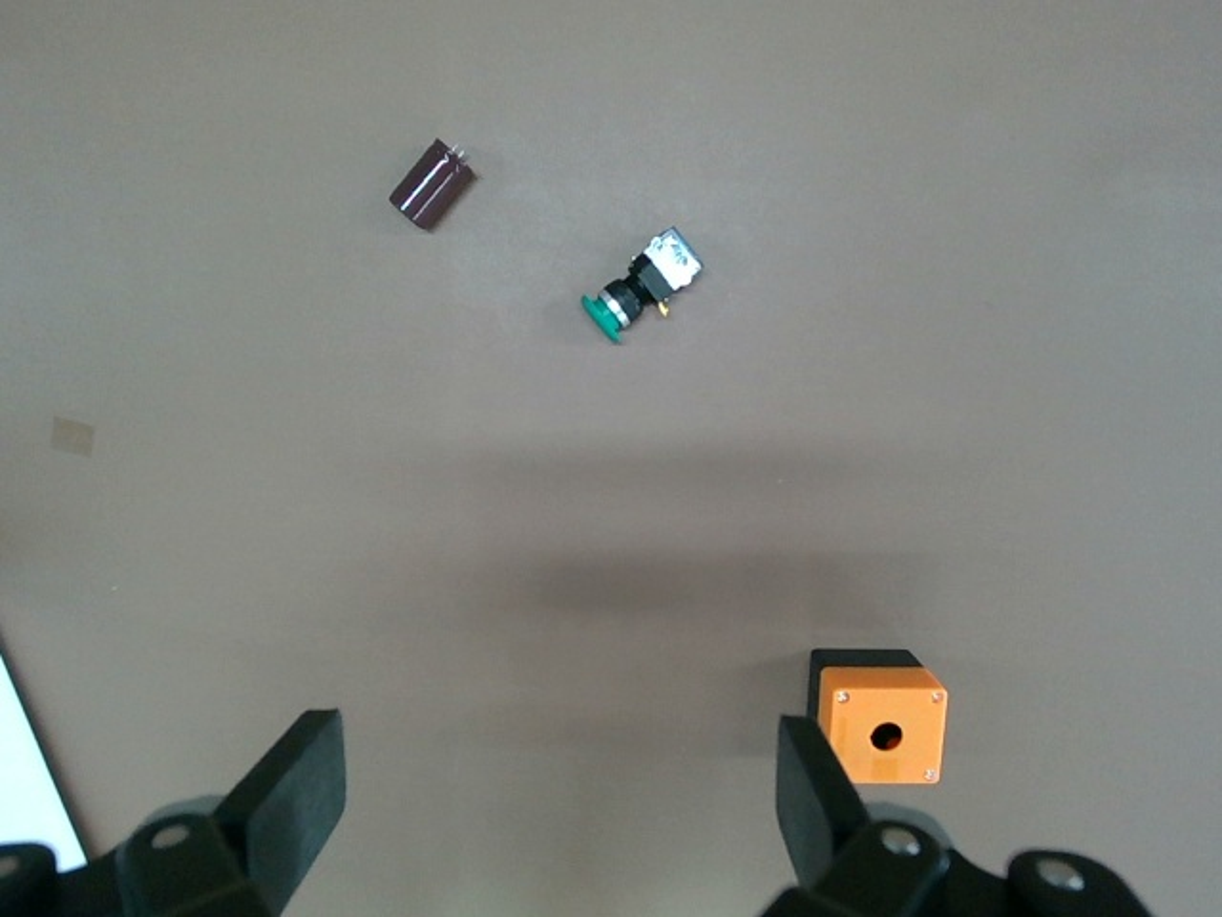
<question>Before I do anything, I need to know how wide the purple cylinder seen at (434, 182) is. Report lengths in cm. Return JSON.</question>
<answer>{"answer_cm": 3.1}</answer>
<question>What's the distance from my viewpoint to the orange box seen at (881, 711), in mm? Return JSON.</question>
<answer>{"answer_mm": 499}</answer>
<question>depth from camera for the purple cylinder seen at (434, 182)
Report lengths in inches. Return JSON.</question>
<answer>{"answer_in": 18.6}</answer>
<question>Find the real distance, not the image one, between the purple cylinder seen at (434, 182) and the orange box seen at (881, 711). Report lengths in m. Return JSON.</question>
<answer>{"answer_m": 0.459}</answer>
